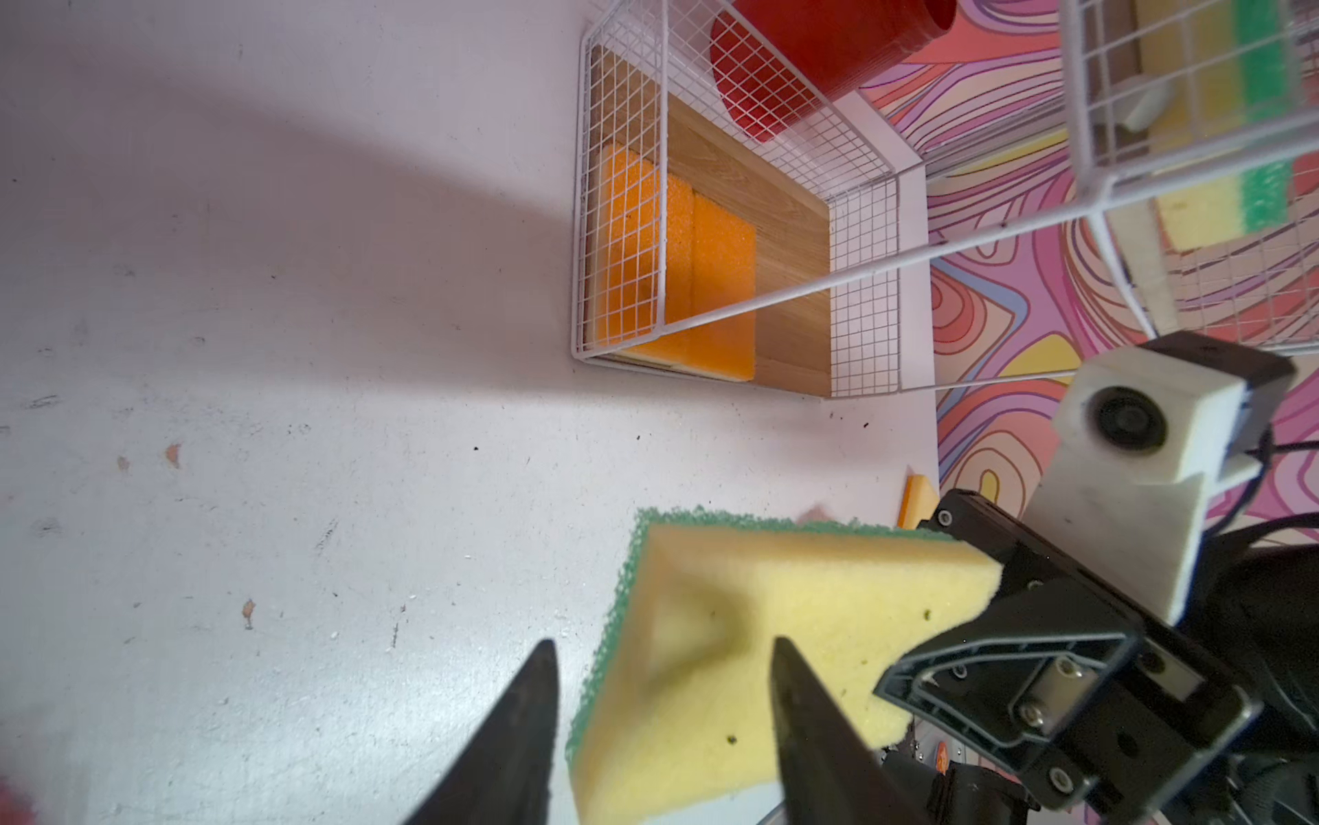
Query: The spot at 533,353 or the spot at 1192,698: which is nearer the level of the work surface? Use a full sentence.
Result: Of the spot at 533,353 and the spot at 1192,698, the spot at 533,353 is lower.
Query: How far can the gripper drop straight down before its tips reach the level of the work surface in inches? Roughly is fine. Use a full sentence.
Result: The tool tip's height over the work surface is 7in.
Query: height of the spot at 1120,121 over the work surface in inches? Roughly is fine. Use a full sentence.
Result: The spot at 1120,121 is 10in above the work surface.
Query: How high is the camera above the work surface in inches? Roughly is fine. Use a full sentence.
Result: The camera is 10in above the work surface.
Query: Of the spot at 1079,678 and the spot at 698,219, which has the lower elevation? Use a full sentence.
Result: Of the spot at 1079,678 and the spot at 698,219, the spot at 698,219 is lower.
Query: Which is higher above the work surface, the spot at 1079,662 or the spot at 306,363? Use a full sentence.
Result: Of the spot at 1079,662 and the spot at 306,363, the spot at 1079,662 is higher.
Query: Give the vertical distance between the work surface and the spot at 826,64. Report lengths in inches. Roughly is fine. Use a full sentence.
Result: The spot at 826,64 is 3in above the work surface.
